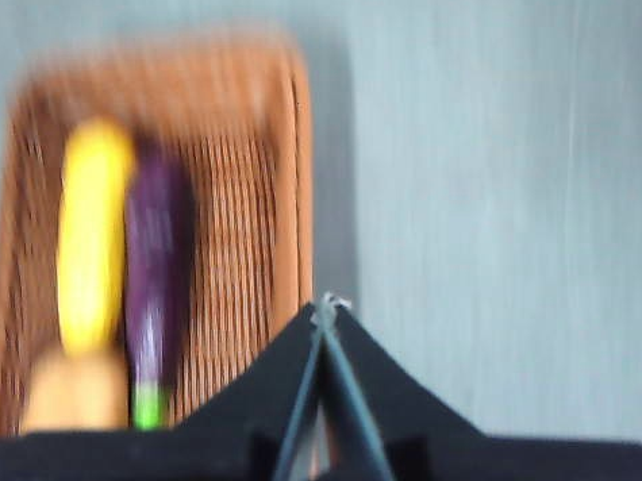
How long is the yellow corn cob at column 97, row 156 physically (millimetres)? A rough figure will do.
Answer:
144 millimeters
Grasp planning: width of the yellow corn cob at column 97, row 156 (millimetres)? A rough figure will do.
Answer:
38 millimeters
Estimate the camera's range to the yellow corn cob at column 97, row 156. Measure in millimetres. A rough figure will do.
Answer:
378 millimeters
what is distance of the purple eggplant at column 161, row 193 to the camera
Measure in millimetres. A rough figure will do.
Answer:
364 millimeters
